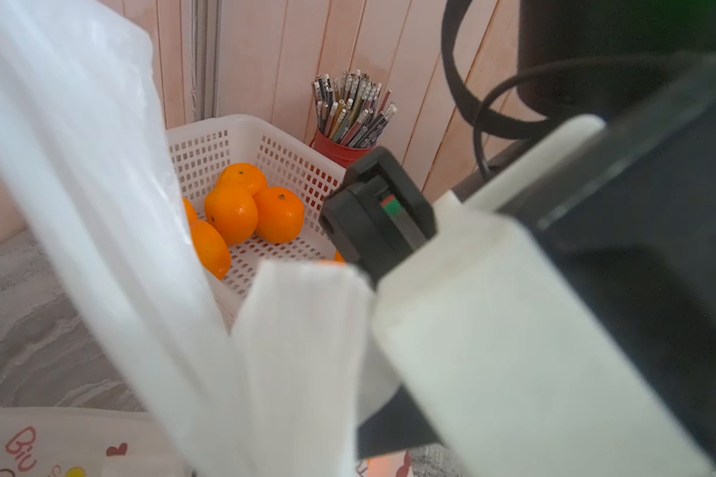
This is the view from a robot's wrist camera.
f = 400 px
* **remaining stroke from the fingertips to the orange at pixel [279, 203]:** 412 mm
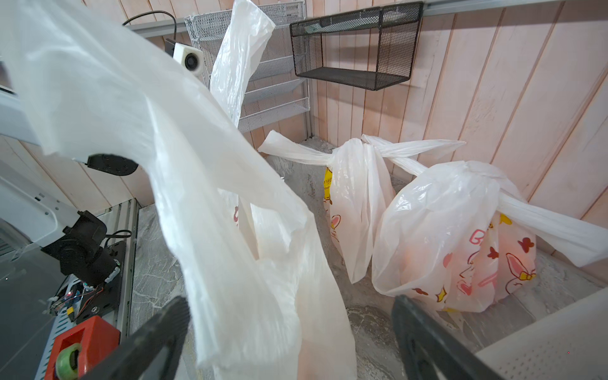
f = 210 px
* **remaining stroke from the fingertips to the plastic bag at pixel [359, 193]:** 250 mm
